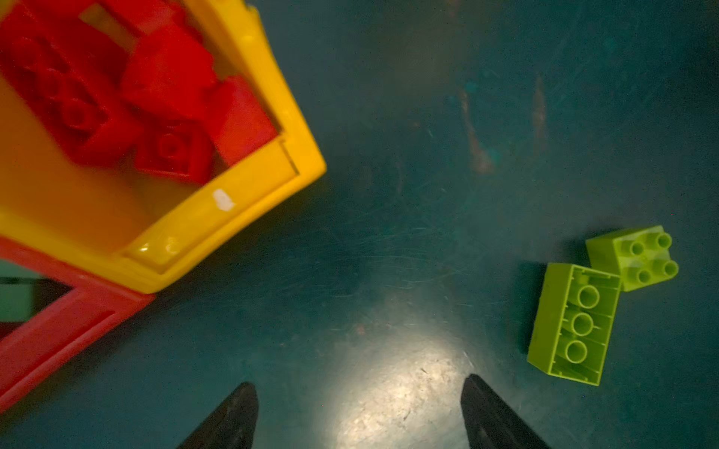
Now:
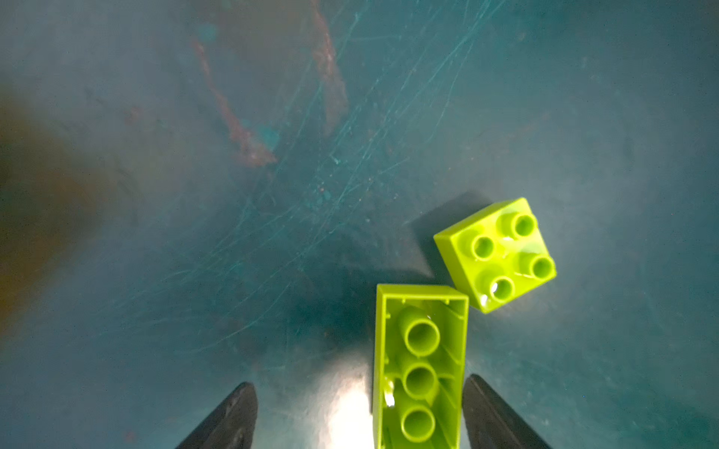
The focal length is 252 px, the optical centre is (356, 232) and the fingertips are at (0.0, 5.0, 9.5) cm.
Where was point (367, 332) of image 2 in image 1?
[531, 294]
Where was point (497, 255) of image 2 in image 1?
[643, 256]
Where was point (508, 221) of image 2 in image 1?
[653, 237]
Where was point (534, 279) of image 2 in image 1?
[664, 275]
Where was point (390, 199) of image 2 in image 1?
[561, 210]
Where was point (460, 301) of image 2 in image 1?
[617, 278]
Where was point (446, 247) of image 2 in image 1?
[601, 246]
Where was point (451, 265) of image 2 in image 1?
[603, 258]
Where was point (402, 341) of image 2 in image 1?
[575, 297]
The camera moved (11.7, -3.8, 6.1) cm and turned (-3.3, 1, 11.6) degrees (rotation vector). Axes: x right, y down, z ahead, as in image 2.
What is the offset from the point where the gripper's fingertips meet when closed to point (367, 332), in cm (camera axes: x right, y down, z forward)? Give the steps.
In image 1: (531, 294)
Lens distortion: small
Corrected for the turn = (531, 294) rotated by (3.3, -1, -11.6) degrees = (530, 243)
Parallax in x = 530 − 367 = 163 px
Pixels from centre = 530 − 356 = 174 px
Depth = (focal length × move right − pixels from centre × move ahead) / parallax = (252 × 11.7 − 174 × 6.1) / 163 = (2948.4 − 1061.4) / 163 = 1887 / 163 = 11.6 cm
Right of the camera ≈ 0.5 cm
Down from the camera ≈ 4.3 cm
Offset = (right, down, depth) − fingertips = (0.5, 4.3, 11.6) − (0.0, 5.0, 9.5) = (0.5, -0.7, 2.1) cm
Is that point where the fingertips would close? no
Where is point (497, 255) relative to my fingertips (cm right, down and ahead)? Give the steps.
In image 1: (643, 256)
Lens distortion: small
Corrected for the turn = (643, 256) rotated by (3.3, -1, -11.6) degrees = (631, 184)
Parallax in x = 631 − 497 = 134 px
Pixels from centre = 631 − 356 = 275 px
Depth = (focal length × move right − pixels from centre × move ahead) / parallax = (252 × 11.7 − 275 × 6.1) / 134 = (2948.4 − 1677.5) / 134 = 1270.9 / 134 = 9.5 cm
Right of the camera = (x − centre x) × depth / focal length = (497 − 356) × 9.5 / 252 = 5.3 cm
Down from the camera = (y − centre y) × depth / focal length = (255 − 232) × 9.5 / 252 = 0.9 cm
Offset = (right, down, depth) − fingertips = (5.3, 0.9, 9.5) − (0.0, 5.0, 9.5) = (5.3, -4.1, 0.0) cm
Is that point where the fingertips would close? no
